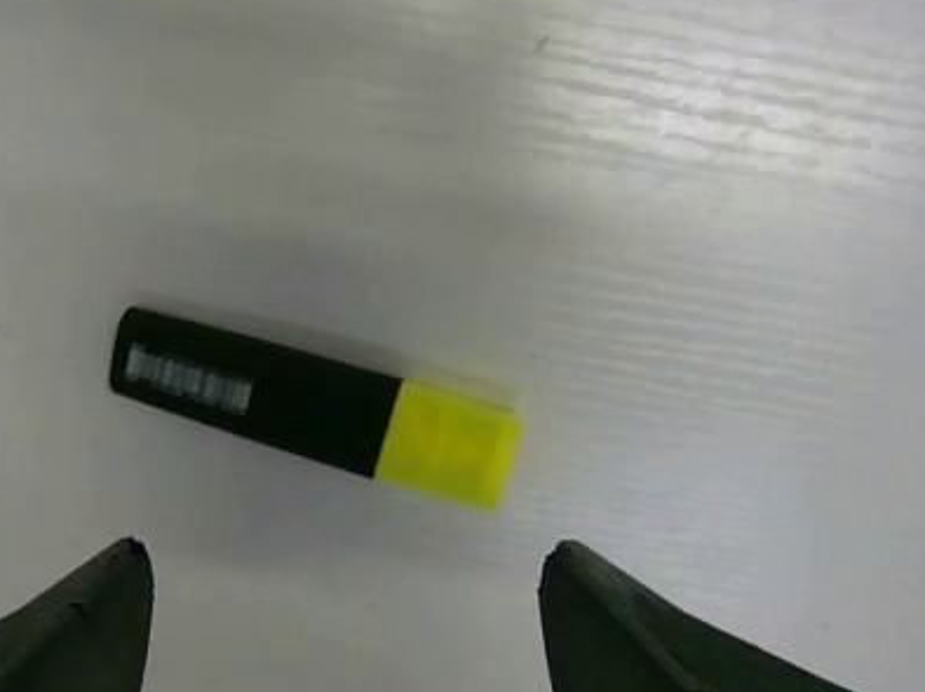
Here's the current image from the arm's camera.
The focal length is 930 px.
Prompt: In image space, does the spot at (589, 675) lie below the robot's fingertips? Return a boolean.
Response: true

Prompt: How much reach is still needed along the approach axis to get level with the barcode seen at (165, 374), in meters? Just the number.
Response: 0.081

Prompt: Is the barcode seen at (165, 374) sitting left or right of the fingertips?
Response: left

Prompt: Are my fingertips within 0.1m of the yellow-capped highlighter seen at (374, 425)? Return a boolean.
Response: true

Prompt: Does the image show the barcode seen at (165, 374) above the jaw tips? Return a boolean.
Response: true

